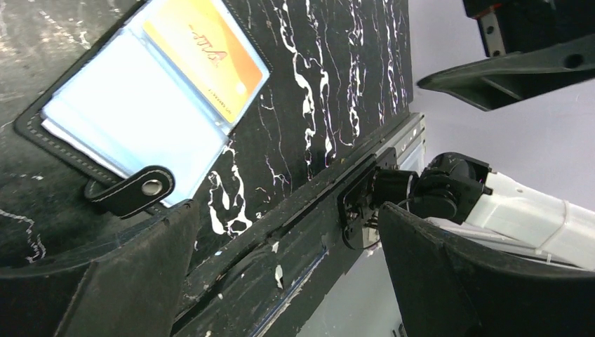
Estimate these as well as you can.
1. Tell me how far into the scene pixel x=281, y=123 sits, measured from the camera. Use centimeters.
29.3 cm
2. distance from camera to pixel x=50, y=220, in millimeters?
153 mm
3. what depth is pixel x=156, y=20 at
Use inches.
7.1 in
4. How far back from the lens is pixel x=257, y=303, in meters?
0.289 m
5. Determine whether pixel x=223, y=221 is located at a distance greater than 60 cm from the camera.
No
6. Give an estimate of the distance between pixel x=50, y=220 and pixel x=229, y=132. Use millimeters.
129 mm
